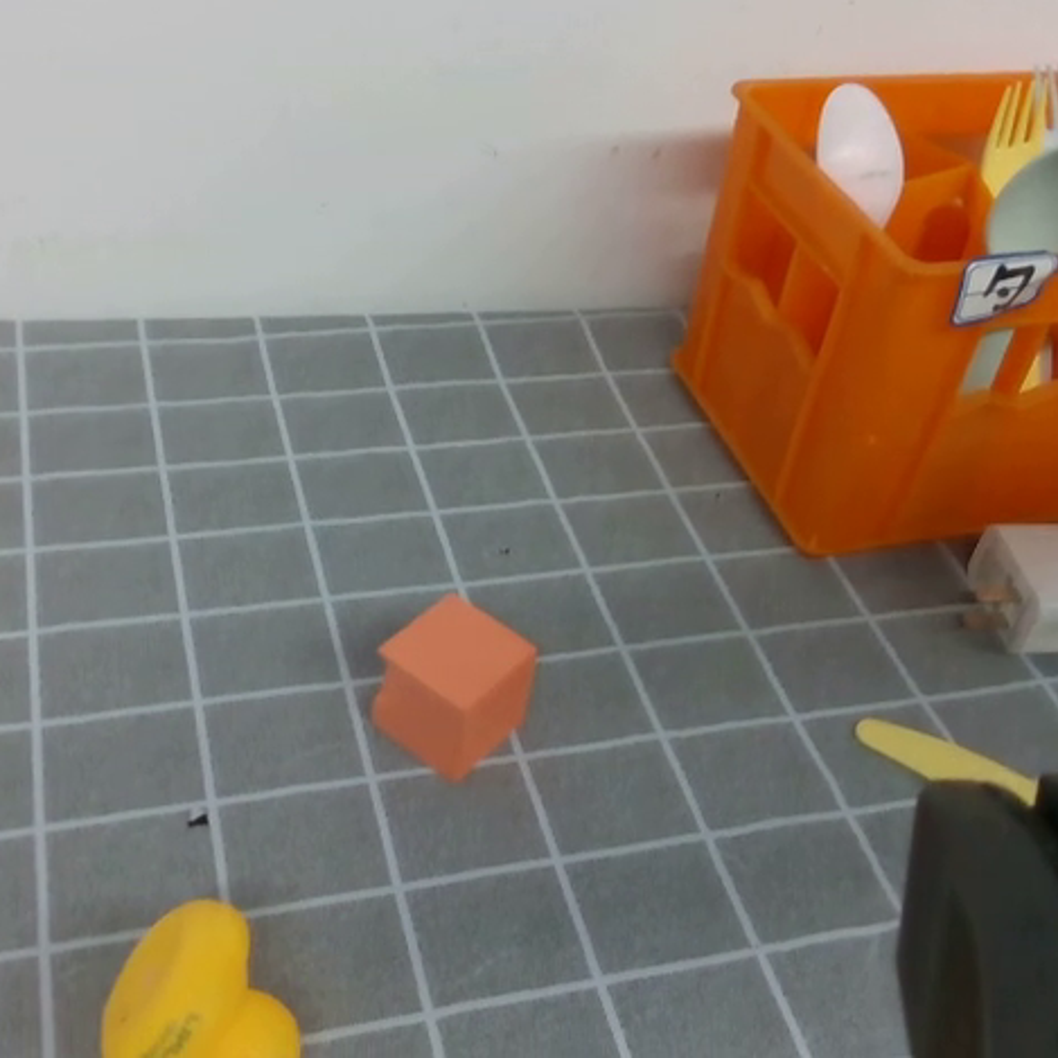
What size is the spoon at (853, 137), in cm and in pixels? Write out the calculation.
True span: about 4.2 cm
Endpoints: (823, 107), (901, 185)
Span in pixels = sqrt((901 - 823)^2 + (185 - 107)^2) = 110 px
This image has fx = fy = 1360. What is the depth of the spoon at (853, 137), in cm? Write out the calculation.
Distance = focal length * true span / span in pixels = 1360 * 4.2 / 110 = 51.9 cm
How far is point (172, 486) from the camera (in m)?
0.545
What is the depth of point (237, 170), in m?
0.601
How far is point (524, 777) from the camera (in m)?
0.453
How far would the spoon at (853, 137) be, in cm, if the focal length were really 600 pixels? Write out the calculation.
Distance = focal length * true span / span in pixels = 600 * 4.2 / 110 = 22.9 cm
